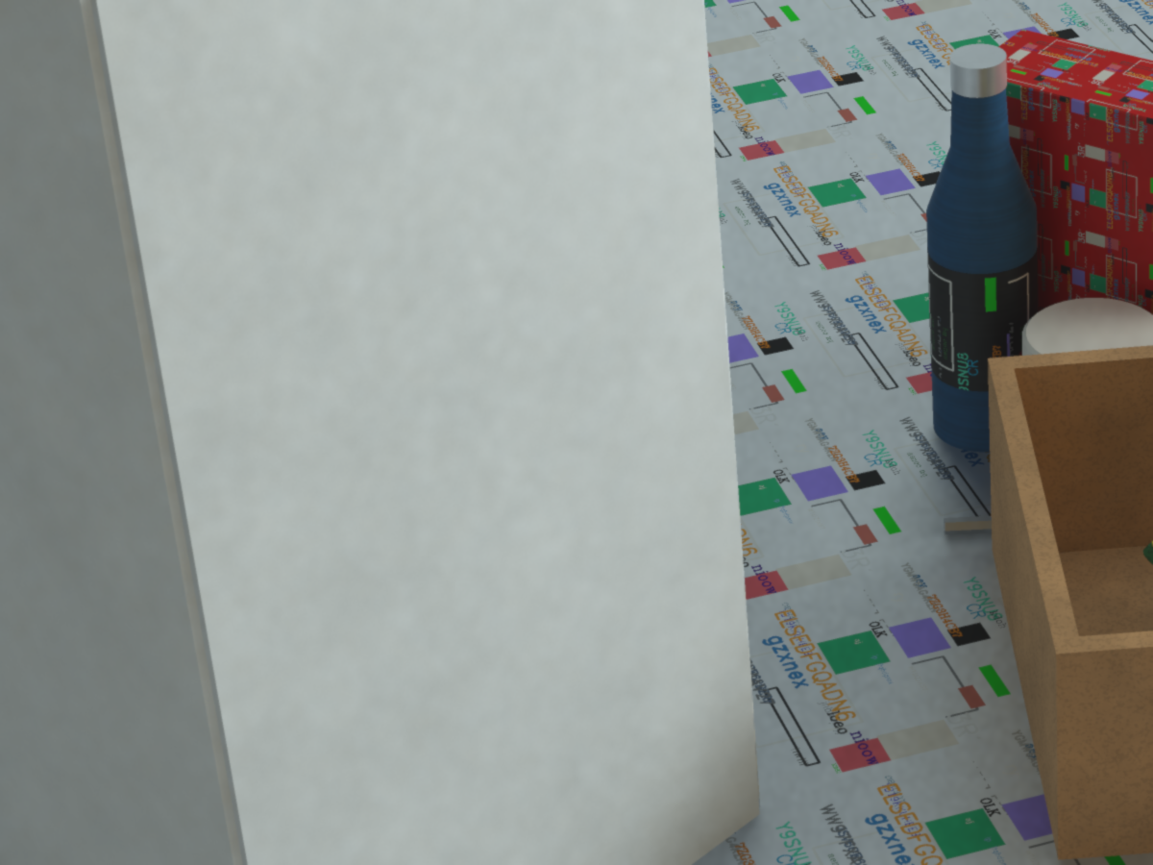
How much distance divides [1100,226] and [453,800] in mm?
574

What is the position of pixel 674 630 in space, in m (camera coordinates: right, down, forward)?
(0.044, 0.090, 1.530)

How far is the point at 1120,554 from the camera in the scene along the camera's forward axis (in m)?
1.784

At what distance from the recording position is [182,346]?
1250mm

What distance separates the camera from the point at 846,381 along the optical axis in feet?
6.430

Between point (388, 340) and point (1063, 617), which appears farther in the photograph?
point (1063, 617)

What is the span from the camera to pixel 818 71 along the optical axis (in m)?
2.303

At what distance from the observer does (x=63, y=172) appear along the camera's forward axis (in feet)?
4.018

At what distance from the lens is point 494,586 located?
4.683ft

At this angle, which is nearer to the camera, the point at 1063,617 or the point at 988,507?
the point at 1063,617

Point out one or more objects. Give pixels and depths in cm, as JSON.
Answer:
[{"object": "bottle", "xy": [977, 250], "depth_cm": 181.5}]

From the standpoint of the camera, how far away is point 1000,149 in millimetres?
1801

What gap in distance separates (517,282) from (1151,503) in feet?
1.726

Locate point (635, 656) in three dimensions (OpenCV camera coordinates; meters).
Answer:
(0.027, 0.101, 1.516)

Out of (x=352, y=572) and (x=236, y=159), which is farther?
(x=352, y=572)

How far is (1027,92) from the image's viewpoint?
1.818 m

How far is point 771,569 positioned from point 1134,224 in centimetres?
27.1

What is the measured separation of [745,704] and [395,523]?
0.935 ft
